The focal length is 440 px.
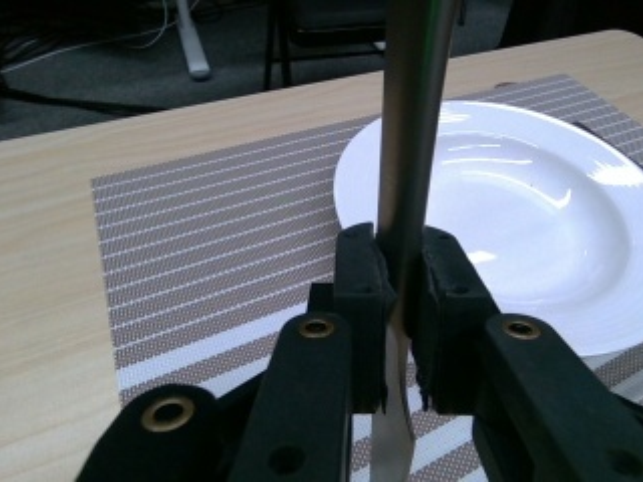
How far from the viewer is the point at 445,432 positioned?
20.0cm

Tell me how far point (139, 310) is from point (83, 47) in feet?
6.08

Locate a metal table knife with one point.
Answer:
[414,131]

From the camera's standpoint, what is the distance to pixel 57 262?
0.868 ft

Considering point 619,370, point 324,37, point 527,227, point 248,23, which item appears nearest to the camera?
point 619,370

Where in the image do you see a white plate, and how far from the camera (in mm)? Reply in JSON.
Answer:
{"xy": [523, 223], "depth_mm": 279}

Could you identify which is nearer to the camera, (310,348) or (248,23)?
(310,348)

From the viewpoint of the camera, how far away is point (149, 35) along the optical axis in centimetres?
179.1

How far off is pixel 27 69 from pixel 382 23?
1.31 meters

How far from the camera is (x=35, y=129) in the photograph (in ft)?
4.52

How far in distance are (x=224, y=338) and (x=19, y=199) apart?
0.18m

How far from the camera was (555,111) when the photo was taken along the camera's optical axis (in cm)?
38.3

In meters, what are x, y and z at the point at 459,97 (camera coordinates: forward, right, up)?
(0.396, 0.128, 0.134)

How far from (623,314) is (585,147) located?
14.0 cm

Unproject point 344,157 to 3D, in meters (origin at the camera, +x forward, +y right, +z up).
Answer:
(0.276, 0.015, 0.053)

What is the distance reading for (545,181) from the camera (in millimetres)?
299

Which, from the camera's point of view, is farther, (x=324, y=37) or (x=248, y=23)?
(x=248, y=23)

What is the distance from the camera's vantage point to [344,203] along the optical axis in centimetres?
25.0

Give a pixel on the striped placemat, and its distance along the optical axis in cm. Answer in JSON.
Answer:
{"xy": [213, 229], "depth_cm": 28.2}

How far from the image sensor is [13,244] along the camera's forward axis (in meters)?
0.27
